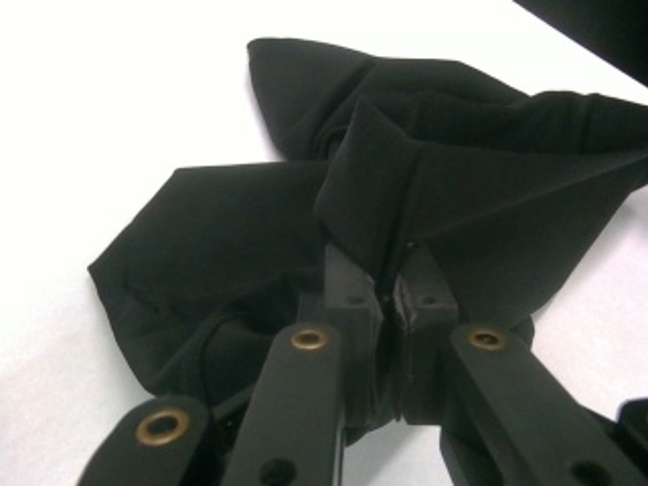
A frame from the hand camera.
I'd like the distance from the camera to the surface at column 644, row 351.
22.6 cm
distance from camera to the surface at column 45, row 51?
24.3 cm
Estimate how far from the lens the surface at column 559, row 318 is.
22.4 cm
